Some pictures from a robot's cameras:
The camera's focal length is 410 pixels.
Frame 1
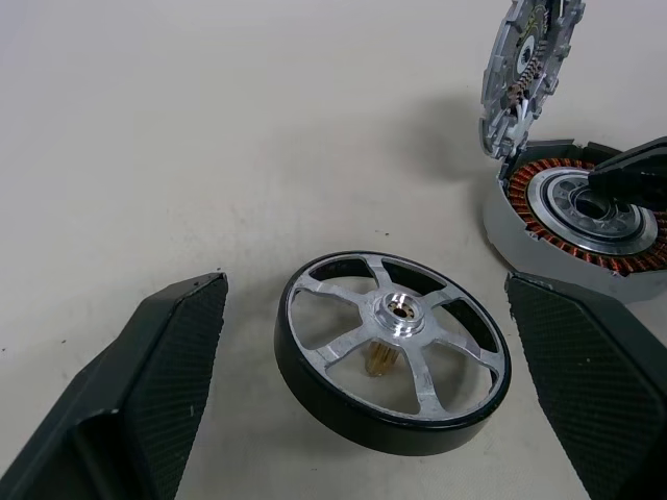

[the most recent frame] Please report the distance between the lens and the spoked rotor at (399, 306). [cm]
14.7 cm
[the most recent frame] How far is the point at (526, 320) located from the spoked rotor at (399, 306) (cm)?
5.8 cm
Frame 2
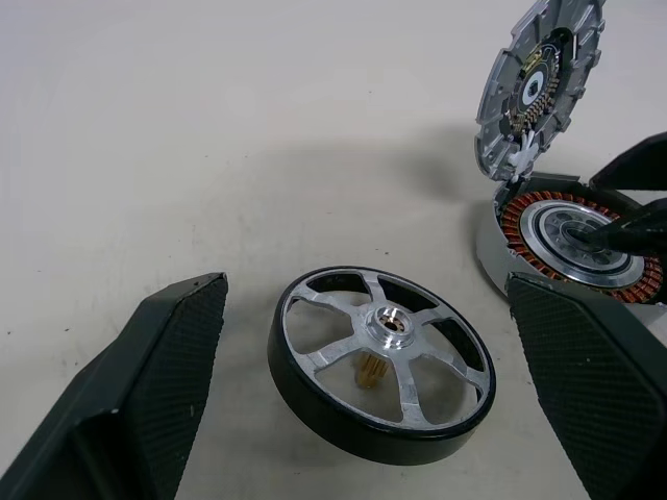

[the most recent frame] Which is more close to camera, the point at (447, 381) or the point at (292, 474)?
the point at (292, 474)
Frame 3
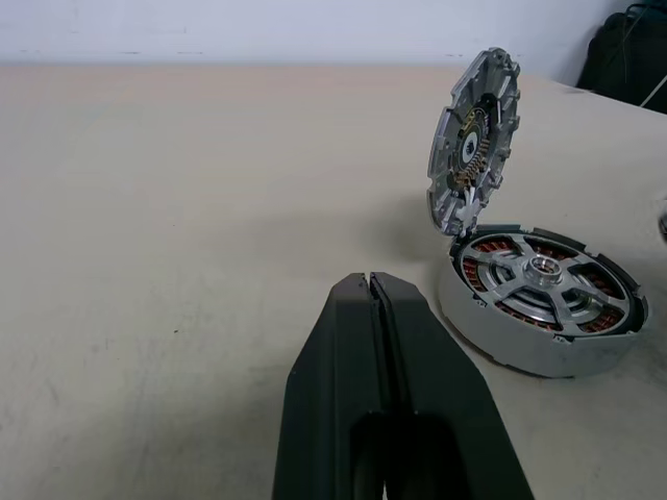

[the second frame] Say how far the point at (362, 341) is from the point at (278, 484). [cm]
5.4 cm
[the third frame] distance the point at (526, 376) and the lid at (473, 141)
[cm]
11.6 cm
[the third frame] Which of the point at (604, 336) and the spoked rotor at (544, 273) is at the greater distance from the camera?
the spoked rotor at (544, 273)
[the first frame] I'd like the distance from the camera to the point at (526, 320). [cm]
9.4 cm
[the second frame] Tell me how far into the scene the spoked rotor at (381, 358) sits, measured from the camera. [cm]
14.2 cm
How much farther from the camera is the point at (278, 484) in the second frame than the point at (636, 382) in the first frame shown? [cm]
7.3 cm
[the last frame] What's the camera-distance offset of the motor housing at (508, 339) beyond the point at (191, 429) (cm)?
3.2 cm
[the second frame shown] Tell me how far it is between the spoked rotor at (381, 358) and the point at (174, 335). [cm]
8.7 cm
